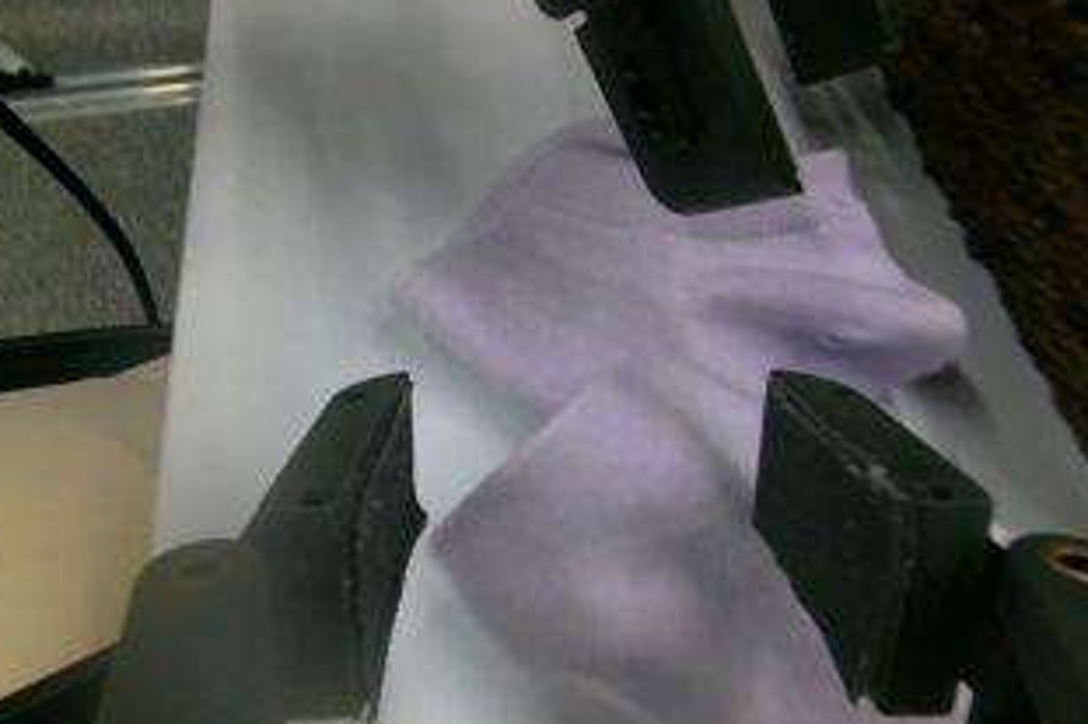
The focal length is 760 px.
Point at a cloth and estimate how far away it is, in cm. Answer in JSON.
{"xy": [627, 313], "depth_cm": 16.0}
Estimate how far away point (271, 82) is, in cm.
20.8
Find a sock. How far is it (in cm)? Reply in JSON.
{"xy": [575, 274], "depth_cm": 16.4}
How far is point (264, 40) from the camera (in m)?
0.217
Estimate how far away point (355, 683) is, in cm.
7.2
